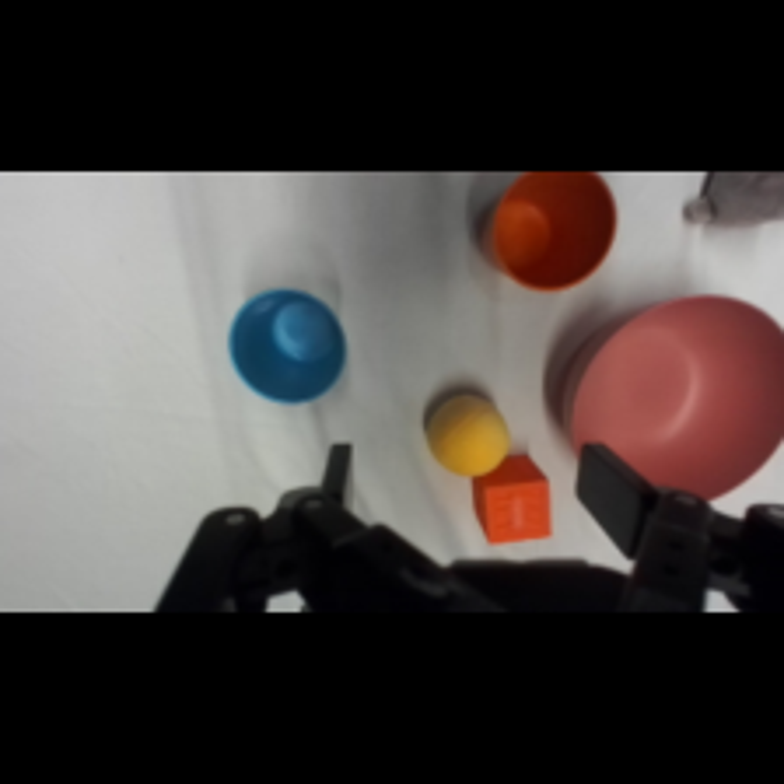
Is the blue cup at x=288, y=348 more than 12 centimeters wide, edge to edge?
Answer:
no
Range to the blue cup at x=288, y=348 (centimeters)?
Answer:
36.3 centimeters.
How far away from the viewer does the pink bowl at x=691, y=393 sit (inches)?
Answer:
I'd say 15.1 inches.
